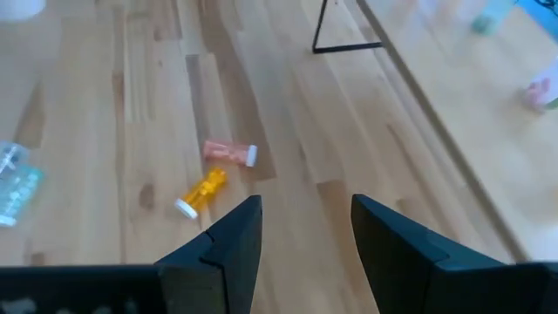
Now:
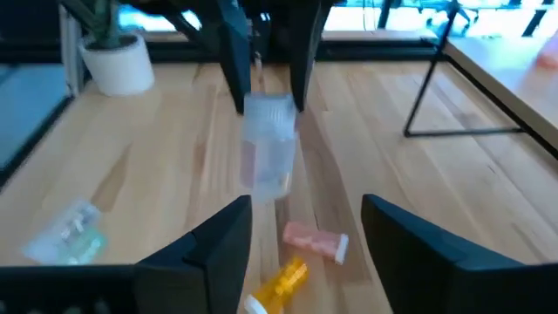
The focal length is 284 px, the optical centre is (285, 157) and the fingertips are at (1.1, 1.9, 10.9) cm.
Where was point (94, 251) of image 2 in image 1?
[33, 184]
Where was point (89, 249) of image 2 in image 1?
[27, 183]
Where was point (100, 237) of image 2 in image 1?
[36, 172]
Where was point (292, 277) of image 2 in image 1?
[213, 181]
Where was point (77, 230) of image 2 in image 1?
[8, 168]
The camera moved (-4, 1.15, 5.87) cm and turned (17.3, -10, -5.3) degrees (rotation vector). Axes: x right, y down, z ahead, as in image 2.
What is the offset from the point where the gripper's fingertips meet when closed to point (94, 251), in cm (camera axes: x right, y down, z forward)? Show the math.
Same point in image 1: (33, 184)
Lens distortion: small
With the camera's turn undone = (33, 184) rotated by (-17.3, 10, 5.3) degrees = (94, 246)
Parallax in y = 246 − 251 = -5 px, too small to triangulate
Estimated depth ≈ 26.6 cm
Right of the camera ≈ -18.1 cm
Down from the camera ≈ 8.9 cm
From the fingertips = (right, down, depth) − fingertips = (-18.1, 8.9, 26.6) − (1.1, 1.9, 10.9) = (-19.2, 7.0, 15.7) cm
Is that point where the fingertips would close? no
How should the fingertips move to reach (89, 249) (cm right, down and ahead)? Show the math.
Same point in image 1: (27, 183)
Lens distortion: small
With the camera's turn undone = (27, 183) rotated by (-17.3, 10, 5.3) degrees = (89, 244)
Parallax in y = 244 − 249 = -5 px, too small to triangulate
Estimated depth ≈ 26.3 cm
Right of the camera ≈ -18.4 cm
Down from the camera ≈ 8.6 cm
From the fingertips = (right, down, depth) − fingertips = (-18.4, 8.6, 26.3) − (1.1, 1.9, 10.9) = (-19.5, 6.7, 15.4) cm
Is that point where the fingertips would close? no
